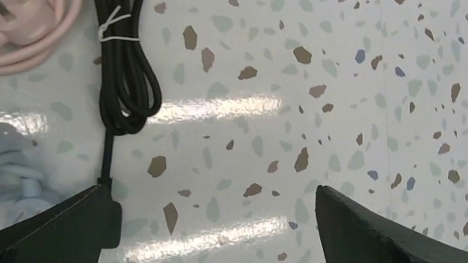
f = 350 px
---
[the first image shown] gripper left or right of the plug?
right

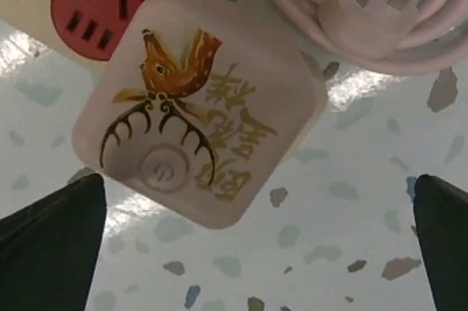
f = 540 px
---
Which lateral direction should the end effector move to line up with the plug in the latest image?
right

